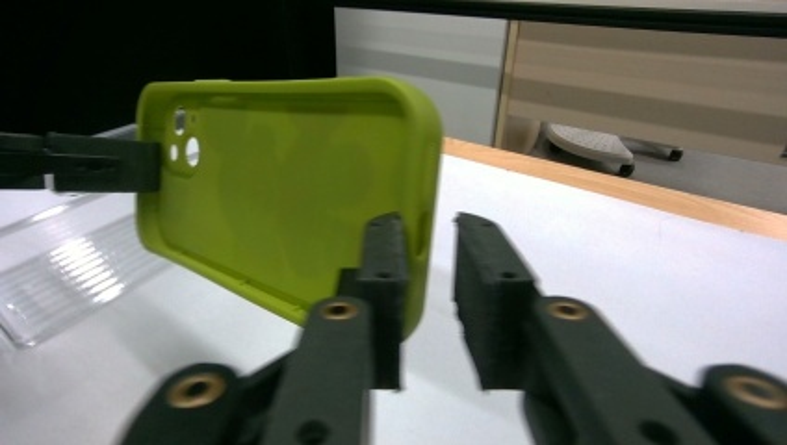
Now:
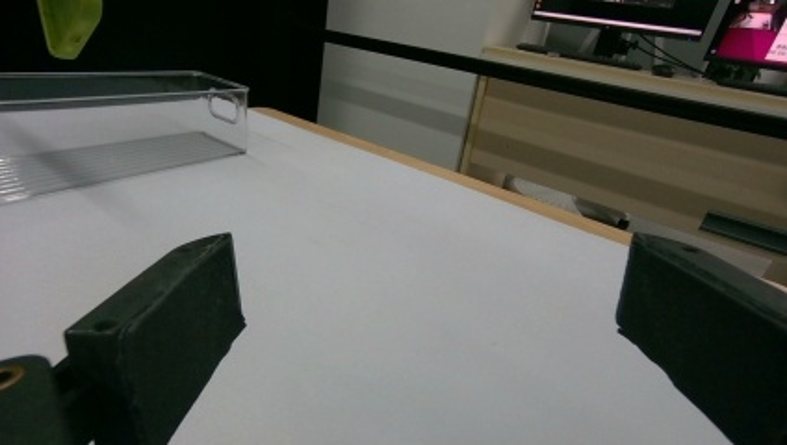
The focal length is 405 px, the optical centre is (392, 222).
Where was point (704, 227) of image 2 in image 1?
[786, 154]
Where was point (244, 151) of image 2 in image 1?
hidden
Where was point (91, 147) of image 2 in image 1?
hidden
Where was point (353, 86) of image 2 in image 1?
[370, 49]
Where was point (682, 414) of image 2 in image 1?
out of view
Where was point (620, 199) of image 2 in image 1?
[683, 135]
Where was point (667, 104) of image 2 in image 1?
[753, 24]
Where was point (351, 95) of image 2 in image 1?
[370, 60]
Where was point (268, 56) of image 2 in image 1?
[278, 33]
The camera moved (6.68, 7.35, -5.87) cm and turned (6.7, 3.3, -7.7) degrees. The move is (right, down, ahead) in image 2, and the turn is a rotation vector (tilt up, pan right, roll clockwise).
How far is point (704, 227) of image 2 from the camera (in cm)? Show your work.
In image 1: (786, 154)
Lens distortion: small
Corrected for the turn = (786, 154) rotated by (-6.7, -3.3, 7.7) degrees = (743, 253)
Shift in x = 743 − 704 = 39 px
Pixels from centre = 743 − 392 = 351 px
Depth = (focal length × move right − pixels from centre × move ahead) / shift = (405 × 6.68 − 351 × (-5.87)) / 39 = (2705.4 − (-2060.37)) / 39 = 4765.77 / 39 = 122.2 cm
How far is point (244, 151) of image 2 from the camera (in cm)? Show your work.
In image 1: hidden, so can't triangulate
Depth by eye ≈ 46.2 cm
